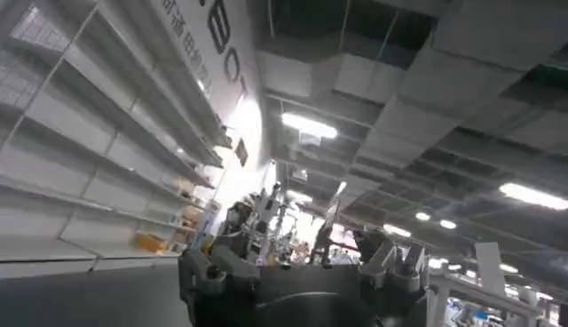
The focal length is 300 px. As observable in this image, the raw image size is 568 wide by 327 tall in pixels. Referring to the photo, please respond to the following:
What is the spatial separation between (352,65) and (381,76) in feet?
1.605

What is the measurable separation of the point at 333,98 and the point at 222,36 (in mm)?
3110

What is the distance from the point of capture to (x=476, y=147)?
5422 millimetres

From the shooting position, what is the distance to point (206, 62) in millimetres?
3393

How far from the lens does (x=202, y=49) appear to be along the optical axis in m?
3.200

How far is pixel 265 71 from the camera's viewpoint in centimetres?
545.0

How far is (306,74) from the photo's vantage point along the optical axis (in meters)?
4.984

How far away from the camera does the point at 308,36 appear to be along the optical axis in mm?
4754

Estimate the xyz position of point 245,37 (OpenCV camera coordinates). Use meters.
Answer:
(-0.621, -1.933, 4.316)

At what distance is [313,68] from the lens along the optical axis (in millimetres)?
4740

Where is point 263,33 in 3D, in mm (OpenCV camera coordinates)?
(-411, -2285, 4935)

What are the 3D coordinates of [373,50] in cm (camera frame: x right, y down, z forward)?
(128.4, -178.0, 438.7)

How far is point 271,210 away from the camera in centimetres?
472.9

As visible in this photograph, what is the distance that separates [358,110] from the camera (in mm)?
5974
